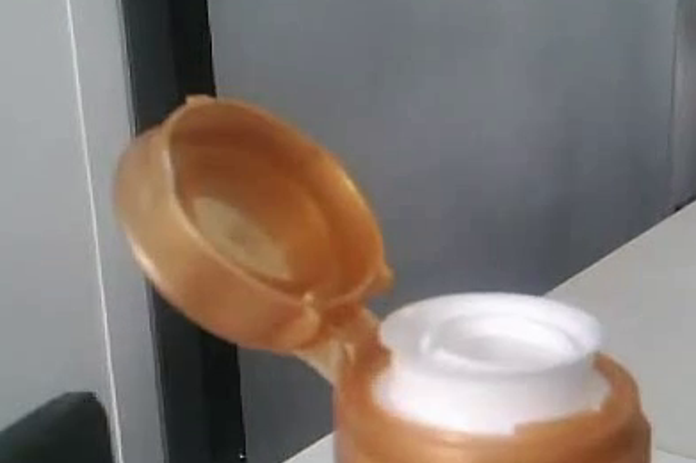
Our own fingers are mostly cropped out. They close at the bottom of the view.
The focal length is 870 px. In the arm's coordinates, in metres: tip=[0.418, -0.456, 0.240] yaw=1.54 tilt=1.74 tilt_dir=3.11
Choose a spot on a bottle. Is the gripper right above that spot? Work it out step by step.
Bottle: pixel (493, 437)
Spot straight below the gripper: (448, 454)
Error right in the picture ≈ 0.006 m
Error up in the picture ≈ -0.020 m
Picture right, in the arm's axes = (cos(yaw), sin(yaw)) = (cos(1.54), sin(1.54)) = (0.031, 1.000)
Picture up, in the arm's axes = (-sin(yaw), cos(yaw)) = (-1.000, 0.031)
Move = error right · picture right + error up · picture up = 0.006 · (0.031, 1.000) + (-0.020) · (-1.000, 0.031) = (0.020, 0.005) m
Goal = tip + move = (0.418, -0.456) + (0.020, 0.005) = (0.438, -0.451) m
Length of the move = √(0.020² + 0.005²) = 0.021 m
Lined up (within 0.02 m)? 0.021 ≥ 0.02, so no
